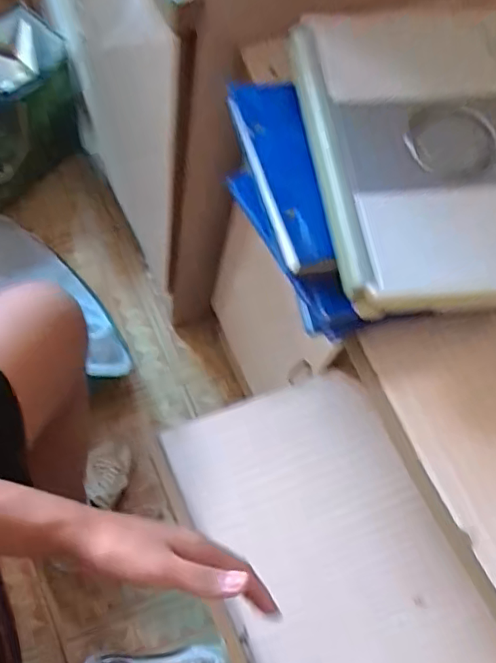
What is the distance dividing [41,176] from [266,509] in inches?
44.44

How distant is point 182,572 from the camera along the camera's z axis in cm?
34.1

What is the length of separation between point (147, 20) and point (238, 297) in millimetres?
500

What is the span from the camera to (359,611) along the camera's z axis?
0.616 metres

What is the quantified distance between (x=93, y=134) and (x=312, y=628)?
1.173 m

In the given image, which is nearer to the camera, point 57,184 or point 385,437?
point 385,437

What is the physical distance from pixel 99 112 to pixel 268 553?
1052mm

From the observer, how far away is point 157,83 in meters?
1.238

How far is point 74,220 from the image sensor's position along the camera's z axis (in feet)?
4.556

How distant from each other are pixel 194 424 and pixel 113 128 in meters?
0.908

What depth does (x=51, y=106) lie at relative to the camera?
124.4 centimetres

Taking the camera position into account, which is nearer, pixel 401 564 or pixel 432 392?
pixel 432 392

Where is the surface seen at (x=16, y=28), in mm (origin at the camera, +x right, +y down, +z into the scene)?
(-521, -638, 1306)

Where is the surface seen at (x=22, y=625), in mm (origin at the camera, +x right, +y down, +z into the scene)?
(-422, 549, 871)

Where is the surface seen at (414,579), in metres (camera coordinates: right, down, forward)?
(0.193, 0.293, 0.620)

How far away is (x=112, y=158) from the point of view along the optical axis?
141.1 centimetres

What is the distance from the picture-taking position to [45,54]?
134.4 cm

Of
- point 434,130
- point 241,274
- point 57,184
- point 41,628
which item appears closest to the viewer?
point 434,130

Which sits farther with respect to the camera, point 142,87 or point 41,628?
point 142,87

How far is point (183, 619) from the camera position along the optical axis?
0.947 metres

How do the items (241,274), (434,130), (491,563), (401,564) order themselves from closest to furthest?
(491,563) < (434,130) < (401,564) < (241,274)

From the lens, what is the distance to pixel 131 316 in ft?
4.106

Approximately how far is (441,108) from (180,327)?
0.719 metres
